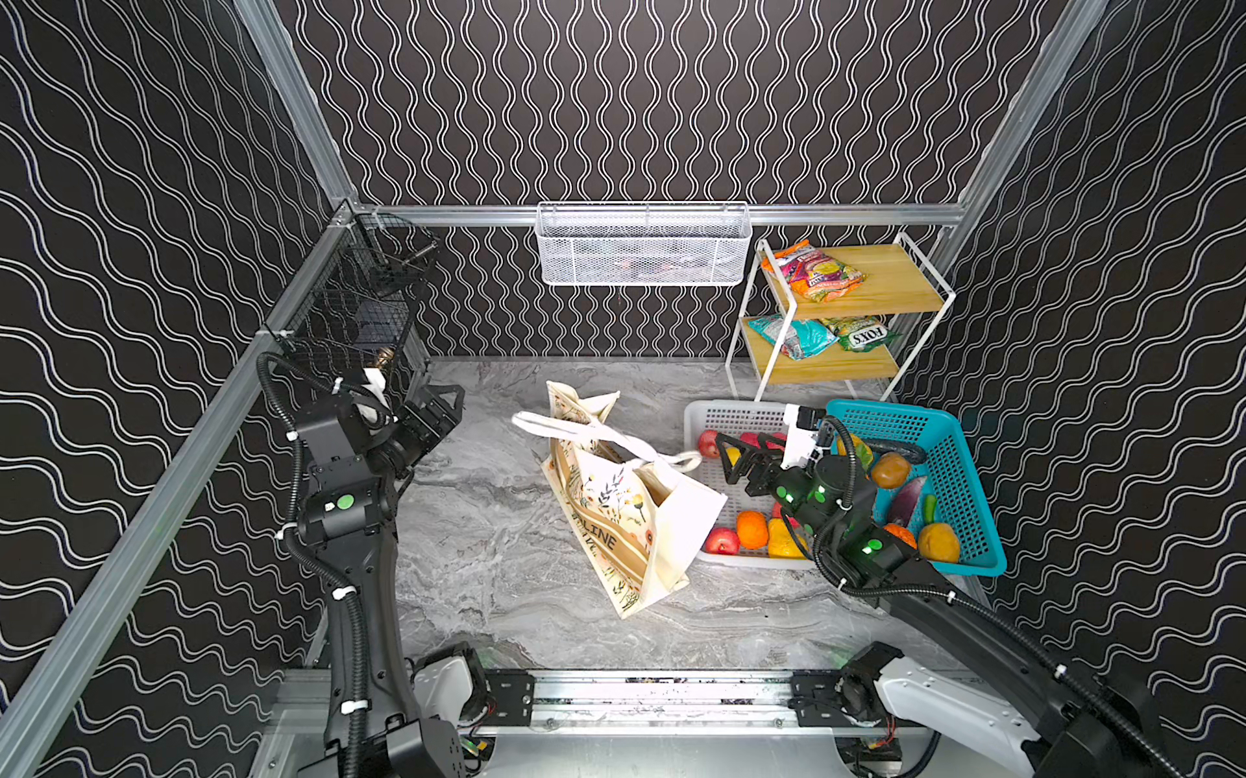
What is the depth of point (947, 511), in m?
0.932
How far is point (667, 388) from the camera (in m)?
1.178
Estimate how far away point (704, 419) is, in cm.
102.5
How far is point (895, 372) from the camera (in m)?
0.987
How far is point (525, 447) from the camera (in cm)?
106.5
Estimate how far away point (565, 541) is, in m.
0.928
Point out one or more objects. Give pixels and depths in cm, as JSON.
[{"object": "cream canvas grocery bag", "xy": [638, 532], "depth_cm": 74.6}, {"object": "brown potato", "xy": [890, 471], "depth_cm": 96.6}, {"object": "green white snack bag", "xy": [857, 334], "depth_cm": 101.7}, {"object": "teal snack bag lower shelf", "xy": [801, 339], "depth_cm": 101.8}, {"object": "dark green cucumber", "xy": [916, 456], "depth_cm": 100.4}, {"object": "white wooden two-tier shelf", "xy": [807, 329], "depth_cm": 101.7}]
